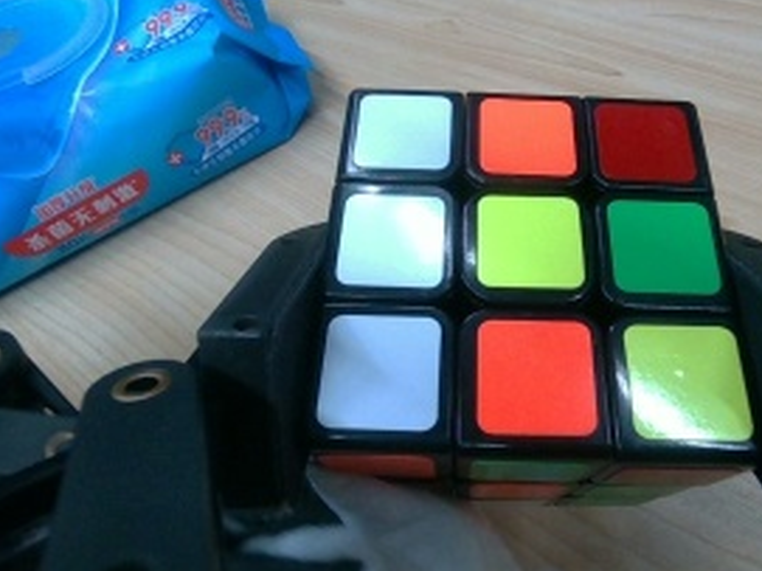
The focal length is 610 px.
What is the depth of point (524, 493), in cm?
9.4
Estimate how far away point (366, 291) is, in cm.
8.6
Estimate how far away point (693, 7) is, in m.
0.30
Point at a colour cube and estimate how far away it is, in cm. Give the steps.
Pixel: (530, 372)
Edge pixels: (324, 289), (734, 306)
Span in pixels = sqrt((734 - 324)^2 + (306 - 289)^2) = 410 px
Real span ≈ 5.8 cm
Distance from the camera = focal length * real span / span in pixels = 610 * 5.8 / 410 = 8.6 cm
